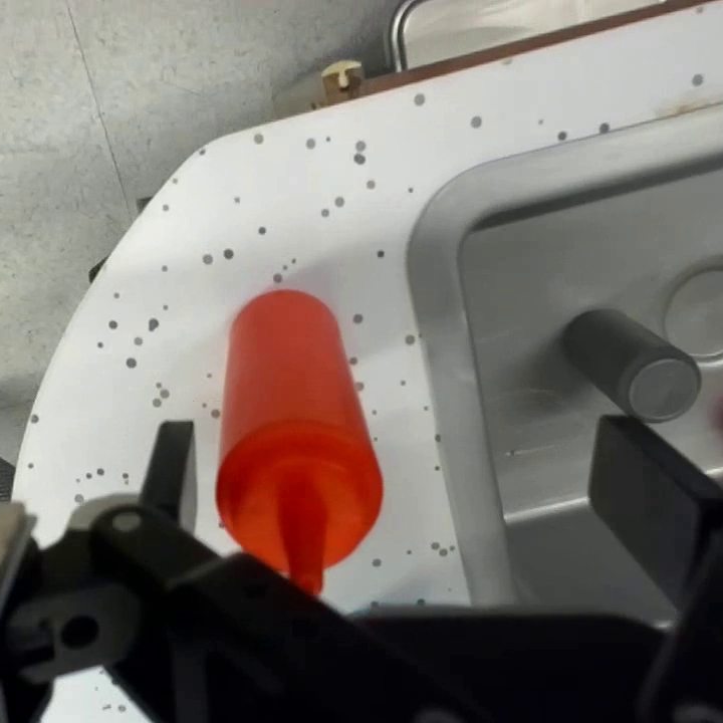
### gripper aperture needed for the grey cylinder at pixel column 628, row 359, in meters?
0.028

